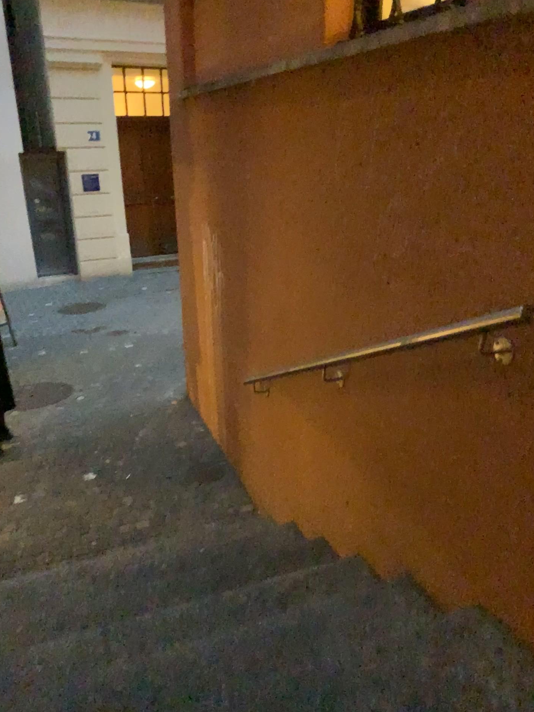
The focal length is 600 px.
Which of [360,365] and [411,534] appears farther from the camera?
[360,365]

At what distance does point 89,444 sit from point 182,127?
8.11ft

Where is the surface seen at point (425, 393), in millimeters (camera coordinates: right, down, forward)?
(491, 116, 1854)

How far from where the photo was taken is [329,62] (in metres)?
2.16

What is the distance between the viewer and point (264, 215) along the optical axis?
2974 mm

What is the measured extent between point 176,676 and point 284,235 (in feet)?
6.06

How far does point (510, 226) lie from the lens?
143 centimetres

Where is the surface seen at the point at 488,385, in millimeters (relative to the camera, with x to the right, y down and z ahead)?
(580, 76, 1575)

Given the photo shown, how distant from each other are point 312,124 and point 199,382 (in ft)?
9.39

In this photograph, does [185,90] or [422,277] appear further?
[185,90]

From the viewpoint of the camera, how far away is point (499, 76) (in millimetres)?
1389

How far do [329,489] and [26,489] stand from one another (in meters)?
2.38

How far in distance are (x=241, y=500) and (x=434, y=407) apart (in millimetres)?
2278

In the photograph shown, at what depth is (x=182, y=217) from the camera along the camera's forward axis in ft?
14.9

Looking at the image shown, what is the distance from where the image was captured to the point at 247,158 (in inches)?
122

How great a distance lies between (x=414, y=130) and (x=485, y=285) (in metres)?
0.53

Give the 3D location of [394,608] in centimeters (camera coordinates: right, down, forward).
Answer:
(39, 77, 185)

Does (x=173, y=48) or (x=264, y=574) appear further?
(x=173, y=48)

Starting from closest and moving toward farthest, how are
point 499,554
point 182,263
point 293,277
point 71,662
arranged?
point 499,554, point 71,662, point 293,277, point 182,263

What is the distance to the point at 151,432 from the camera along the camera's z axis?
15.7 ft

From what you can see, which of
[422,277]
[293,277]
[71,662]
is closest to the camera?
[422,277]

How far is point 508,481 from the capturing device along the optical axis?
1.56 metres

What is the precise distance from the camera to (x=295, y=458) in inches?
117
